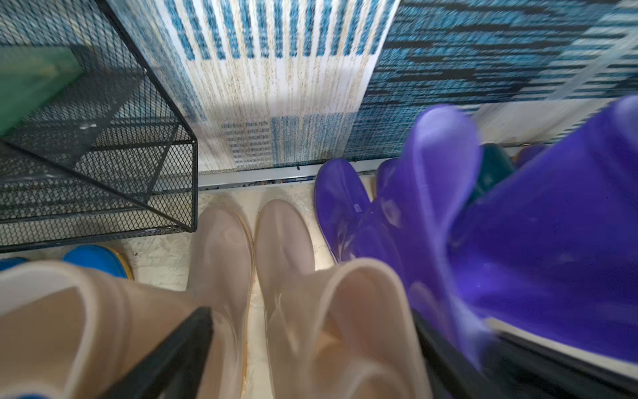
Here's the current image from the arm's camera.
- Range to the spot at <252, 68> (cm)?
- approximately 23.8 centimeters
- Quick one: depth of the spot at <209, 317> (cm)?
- approximately 8.9 centimeters
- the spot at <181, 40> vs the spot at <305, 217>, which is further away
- the spot at <305, 217>
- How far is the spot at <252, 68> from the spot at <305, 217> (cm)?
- approximately 21.9 centimeters
